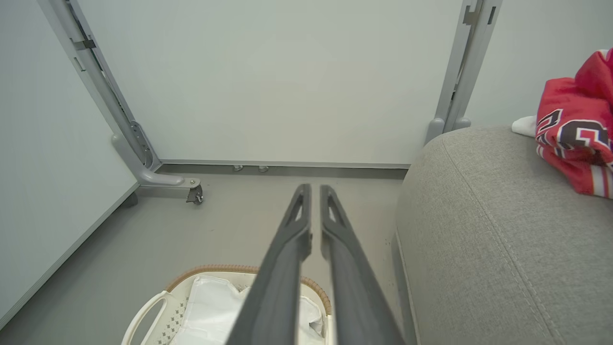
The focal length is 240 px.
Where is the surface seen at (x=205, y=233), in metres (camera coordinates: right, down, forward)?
(-0.317, 0.135, 0.739)

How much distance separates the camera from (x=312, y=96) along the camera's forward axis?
683mm

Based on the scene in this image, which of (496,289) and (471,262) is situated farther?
(471,262)

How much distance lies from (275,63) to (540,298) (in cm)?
69.0

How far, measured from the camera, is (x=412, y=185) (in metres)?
0.44

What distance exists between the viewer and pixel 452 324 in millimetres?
256

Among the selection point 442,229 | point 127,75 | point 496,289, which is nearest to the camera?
point 496,289

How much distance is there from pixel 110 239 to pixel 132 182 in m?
0.20

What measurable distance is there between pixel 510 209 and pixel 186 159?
0.97 metres

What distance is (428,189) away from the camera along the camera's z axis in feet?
1.22

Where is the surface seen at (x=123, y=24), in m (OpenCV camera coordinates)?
(-0.510, -0.459, 0.626)

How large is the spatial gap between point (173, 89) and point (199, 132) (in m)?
0.15

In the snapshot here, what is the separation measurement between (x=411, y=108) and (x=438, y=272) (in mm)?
506

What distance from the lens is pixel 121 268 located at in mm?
658

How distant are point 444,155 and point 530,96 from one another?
45.3 centimetres

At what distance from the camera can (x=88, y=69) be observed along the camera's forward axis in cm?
65.3

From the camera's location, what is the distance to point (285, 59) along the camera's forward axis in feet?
2.07

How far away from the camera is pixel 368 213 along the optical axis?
2.422 feet

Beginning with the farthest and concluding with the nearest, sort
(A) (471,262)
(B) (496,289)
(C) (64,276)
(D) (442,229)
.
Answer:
(C) (64,276), (D) (442,229), (A) (471,262), (B) (496,289)

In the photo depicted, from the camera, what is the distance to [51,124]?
0.55 m

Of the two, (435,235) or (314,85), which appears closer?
(435,235)

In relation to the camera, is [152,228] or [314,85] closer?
[314,85]

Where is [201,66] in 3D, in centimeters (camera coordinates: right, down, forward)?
(-30.4, -35.6, 67.7)
